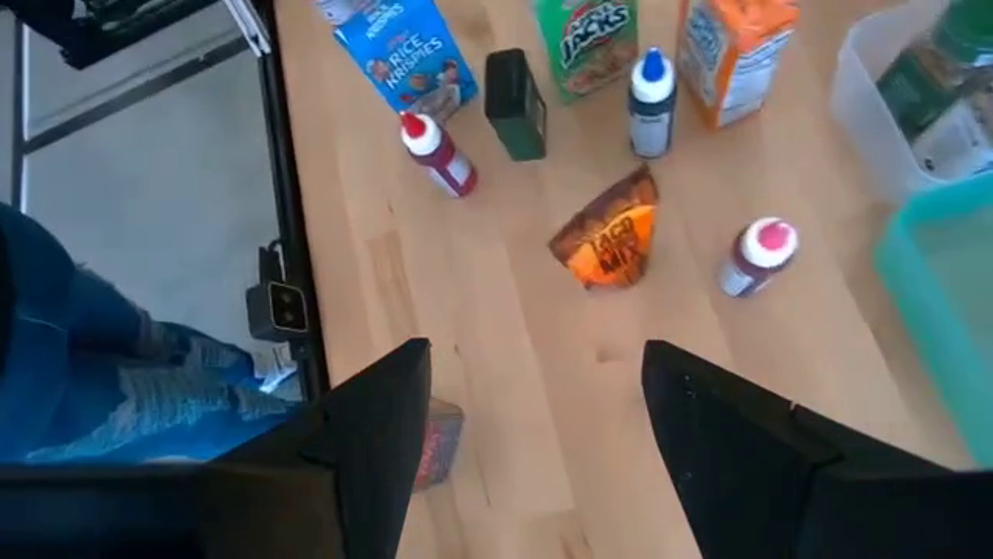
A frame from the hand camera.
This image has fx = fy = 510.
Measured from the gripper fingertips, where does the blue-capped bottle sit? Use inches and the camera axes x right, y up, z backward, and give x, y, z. 3.7, 6.0, -8.6
